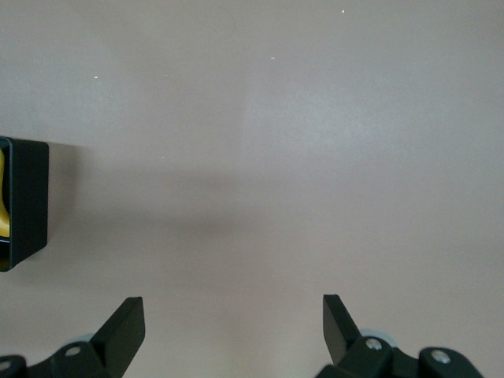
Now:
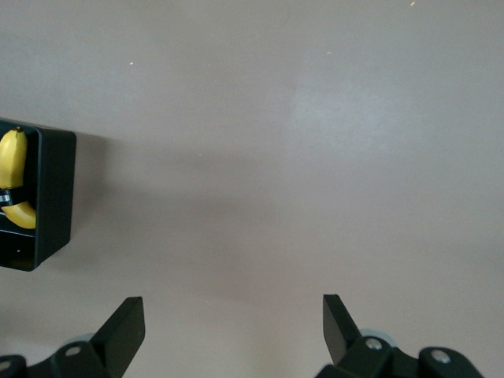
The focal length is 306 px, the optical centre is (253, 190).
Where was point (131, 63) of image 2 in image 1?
[95, 77]
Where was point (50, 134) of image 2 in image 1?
[21, 144]
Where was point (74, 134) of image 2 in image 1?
[47, 144]
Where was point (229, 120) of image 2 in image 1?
[188, 125]
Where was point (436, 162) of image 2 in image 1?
[381, 153]
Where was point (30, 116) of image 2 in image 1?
[5, 130]
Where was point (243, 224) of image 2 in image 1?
[208, 221]
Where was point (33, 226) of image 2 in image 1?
[9, 232]
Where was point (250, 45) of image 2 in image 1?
[203, 55]
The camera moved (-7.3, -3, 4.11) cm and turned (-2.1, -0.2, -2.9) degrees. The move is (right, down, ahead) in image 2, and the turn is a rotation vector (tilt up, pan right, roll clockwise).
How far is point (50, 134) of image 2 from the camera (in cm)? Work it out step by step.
Same point in image 1: (21, 144)
Lens distortion: small
Without the rotation = (21, 144) rotated by (2.1, 0.2, 2.9) degrees = (24, 121)
Parallax in x = 24 - 50 = -26 px
Pixels from centre = 24 - 253 = -229 px
Depth = (focal length × move right - pixels from centre × move ahead) / parallax = (306 × (-7.3) - (-229) × 4.11) / (-26) = (-2233.8 - (-941.19)) / (-26) = -1292.61 / (-26) = 49.7 cm
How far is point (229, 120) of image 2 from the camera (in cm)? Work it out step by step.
Same point in image 1: (188, 125)
Lens distortion: small
Without the rotation = (188, 125) rotated by (2.1, 0.2, 2.9) degrees = (192, 110)
Parallax in x = 192 - 229 = -37 px
Pixels from centre = 192 - 253 = -61 px
Depth = (focal length × move right - pixels from centre × move ahead) / parallax = (306 × (-7.3) - (-61) × 4.11) / (-37) = (-2233.8 - (-250.71)) / (-37) = -1983.09 / (-37) = 53.6 cm
